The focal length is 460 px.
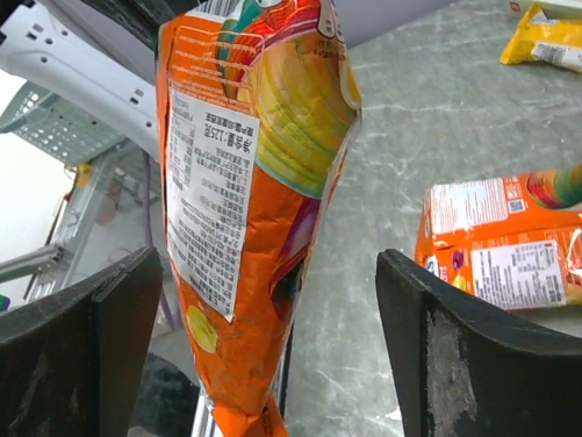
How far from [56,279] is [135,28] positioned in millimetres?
770

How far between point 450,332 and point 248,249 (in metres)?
0.05

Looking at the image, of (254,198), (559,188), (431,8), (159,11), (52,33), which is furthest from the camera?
(431,8)

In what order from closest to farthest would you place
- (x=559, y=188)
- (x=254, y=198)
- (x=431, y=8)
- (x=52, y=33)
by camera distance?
1. (x=254, y=198)
2. (x=559, y=188)
3. (x=52, y=33)
4. (x=431, y=8)

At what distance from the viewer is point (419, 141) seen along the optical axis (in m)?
0.50

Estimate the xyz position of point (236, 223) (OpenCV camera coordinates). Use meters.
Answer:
(-0.014, 0.001, 0.114)

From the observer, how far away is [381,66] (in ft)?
1.99

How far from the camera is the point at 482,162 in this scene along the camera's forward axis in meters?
0.44

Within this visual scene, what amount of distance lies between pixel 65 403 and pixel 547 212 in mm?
361

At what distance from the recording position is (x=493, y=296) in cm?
34.3

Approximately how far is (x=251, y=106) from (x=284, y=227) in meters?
0.03

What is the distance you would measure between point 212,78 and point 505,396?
9.5 centimetres

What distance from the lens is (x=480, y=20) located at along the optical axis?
1.794 ft

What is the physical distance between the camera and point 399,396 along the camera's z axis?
0.12m

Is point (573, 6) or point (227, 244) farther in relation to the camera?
point (573, 6)

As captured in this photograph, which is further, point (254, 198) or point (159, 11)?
point (159, 11)

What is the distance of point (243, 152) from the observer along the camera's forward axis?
11.1 cm

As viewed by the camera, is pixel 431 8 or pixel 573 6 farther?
pixel 431 8

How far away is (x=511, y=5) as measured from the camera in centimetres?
50.0

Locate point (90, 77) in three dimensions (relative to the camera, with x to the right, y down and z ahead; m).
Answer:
(-0.192, -0.135, 0.427)

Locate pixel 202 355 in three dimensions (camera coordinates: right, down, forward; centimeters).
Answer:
(-2.5, 3.8, 12.9)

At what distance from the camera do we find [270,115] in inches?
4.14

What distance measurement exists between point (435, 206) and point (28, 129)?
2.748 ft
